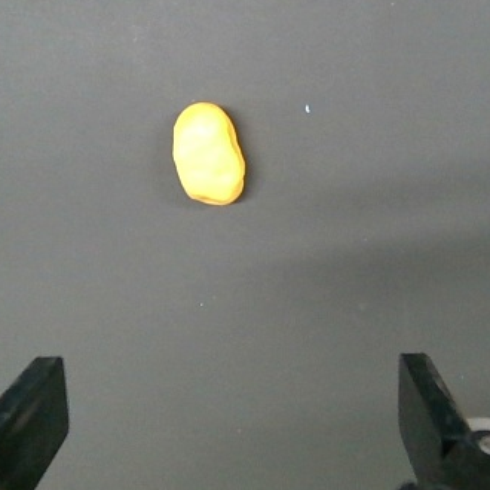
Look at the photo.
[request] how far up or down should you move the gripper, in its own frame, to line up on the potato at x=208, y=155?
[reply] Up: 5.0 cm
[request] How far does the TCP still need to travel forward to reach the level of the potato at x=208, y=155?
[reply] 34.6 cm
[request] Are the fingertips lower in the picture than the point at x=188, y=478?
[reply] No
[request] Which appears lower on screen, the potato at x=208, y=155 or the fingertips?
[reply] The fingertips
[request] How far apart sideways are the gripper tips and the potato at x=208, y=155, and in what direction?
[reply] Left: 4.4 cm
